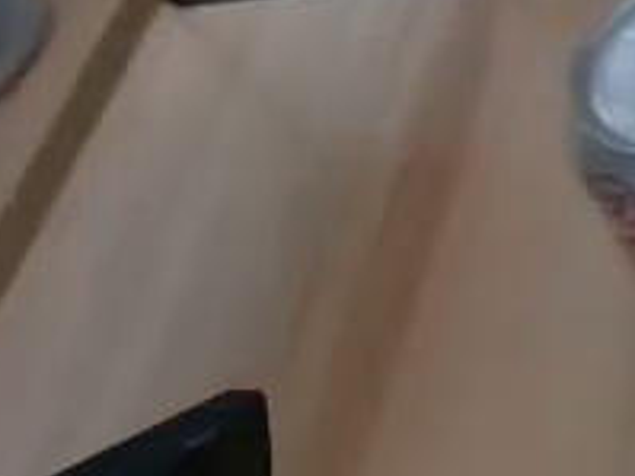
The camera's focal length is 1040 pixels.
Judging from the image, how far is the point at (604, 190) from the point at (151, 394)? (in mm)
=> Roughly 252 mm in a straight line.
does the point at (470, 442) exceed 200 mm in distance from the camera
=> Yes
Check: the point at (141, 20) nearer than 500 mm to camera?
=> Yes
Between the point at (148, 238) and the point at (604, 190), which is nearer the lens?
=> The point at (604, 190) is closest.
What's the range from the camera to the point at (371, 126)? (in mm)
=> That's 450 mm.
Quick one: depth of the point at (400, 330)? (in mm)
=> The point at (400, 330) sits about 378 mm away.
